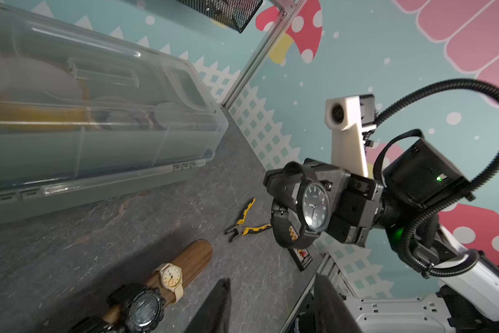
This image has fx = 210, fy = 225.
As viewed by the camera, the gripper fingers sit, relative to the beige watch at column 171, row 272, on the right.
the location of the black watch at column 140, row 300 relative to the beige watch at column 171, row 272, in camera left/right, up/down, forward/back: 1.7 cm left, 1.3 cm down and 5.1 cm back
